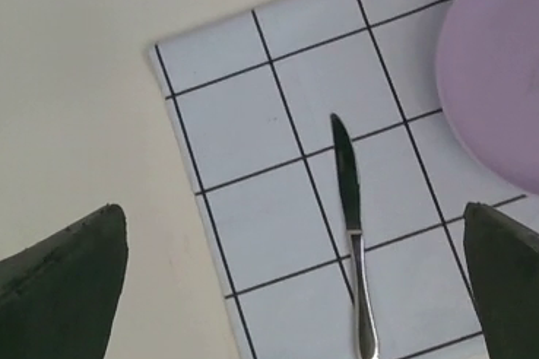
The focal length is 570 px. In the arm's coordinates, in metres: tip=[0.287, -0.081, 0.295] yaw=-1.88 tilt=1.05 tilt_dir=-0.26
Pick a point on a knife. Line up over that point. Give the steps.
Knife: at (355, 237)
Where the gripper would land: (334, 236)
Offset right in the image ≈ 0.016 m
Offset up in the image ≈ 0.000 m
Image right, in the arm's axes = (cos(yaw), sin(yaw)) = (cos(-1.88), sin(-1.88)) = (-0.304, -0.953)
Image up, in the arm's axes = (-sin(yaw), cos(yaw)) = (0.953, -0.304)
Move = offset right × image right + offset up × image up = 0.016 × (-0.304, -0.953) + 0.000 × (0.953, -0.304) = (-0.005, -0.015) m
New position = tip + move = (0.287, -0.081) + (-0.005, -0.015) = (0.282, -0.096) m
Distance to move = √((-0.005)² + (-0.015)²) = 0.016 m
Lined up before the move (within 0.02 m)? 0.016 < 0.02, so yes
